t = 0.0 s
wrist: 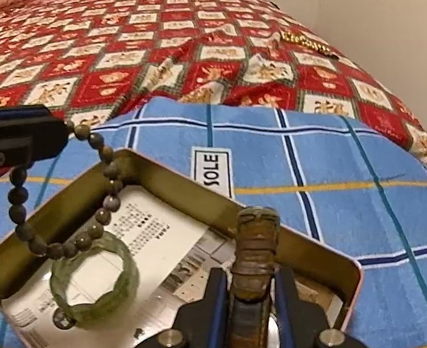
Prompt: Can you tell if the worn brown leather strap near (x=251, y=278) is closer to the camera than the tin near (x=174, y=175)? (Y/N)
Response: Y

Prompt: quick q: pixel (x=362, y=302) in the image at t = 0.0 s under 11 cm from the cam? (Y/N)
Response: N

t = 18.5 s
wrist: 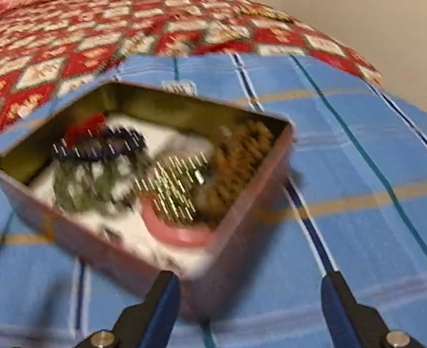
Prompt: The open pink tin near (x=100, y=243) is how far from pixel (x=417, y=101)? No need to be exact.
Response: 146 cm

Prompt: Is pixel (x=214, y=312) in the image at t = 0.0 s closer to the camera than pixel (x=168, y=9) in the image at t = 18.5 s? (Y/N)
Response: Y

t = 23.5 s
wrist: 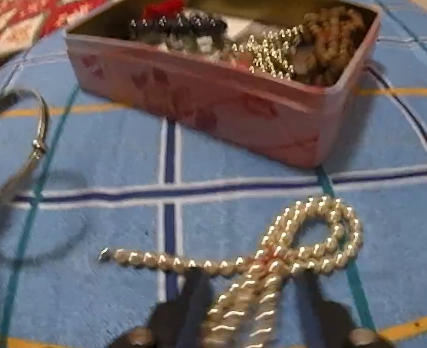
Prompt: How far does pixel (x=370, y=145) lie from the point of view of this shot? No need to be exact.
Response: 16 cm

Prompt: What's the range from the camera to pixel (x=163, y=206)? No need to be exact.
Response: 15 cm

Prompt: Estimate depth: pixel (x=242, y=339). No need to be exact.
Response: 10 cm

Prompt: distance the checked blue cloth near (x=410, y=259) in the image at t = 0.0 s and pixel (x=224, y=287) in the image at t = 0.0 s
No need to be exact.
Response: 18 cm

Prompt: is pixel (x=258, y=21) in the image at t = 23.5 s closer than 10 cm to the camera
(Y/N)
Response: N

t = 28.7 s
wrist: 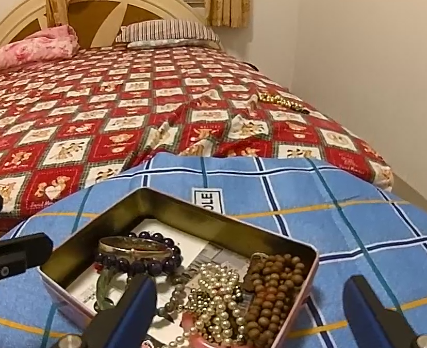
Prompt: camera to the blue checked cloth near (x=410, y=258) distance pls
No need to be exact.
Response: 27 cm

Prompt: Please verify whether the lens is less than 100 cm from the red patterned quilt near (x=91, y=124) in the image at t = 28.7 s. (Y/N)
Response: Y

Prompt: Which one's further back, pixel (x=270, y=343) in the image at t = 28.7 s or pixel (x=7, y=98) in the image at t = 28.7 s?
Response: pixel (x=7, y=98) in the image at t = 28.7 s

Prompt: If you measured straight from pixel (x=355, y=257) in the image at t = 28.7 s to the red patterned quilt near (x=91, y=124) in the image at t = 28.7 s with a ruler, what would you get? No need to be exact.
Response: 54 cm

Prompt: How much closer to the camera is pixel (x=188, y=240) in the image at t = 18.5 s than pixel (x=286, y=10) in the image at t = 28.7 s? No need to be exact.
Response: 199 cm

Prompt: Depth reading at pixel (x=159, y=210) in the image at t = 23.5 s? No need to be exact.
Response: 15 cm

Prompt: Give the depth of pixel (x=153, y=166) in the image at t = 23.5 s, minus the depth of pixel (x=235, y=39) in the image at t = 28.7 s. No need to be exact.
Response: -209 cm

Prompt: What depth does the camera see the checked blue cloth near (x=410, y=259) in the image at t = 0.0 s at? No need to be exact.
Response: 20 cm

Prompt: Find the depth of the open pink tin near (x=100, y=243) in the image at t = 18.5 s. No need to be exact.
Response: 15 cm

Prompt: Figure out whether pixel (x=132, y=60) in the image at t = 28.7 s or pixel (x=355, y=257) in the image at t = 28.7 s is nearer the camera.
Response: pixel (x=355, y=257) in the image at t = 28.7 s

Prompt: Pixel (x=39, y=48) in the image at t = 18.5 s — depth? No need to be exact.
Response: 58 cm

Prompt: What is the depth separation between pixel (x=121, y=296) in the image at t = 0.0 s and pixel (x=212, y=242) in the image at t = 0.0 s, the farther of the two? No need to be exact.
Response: 4 cm

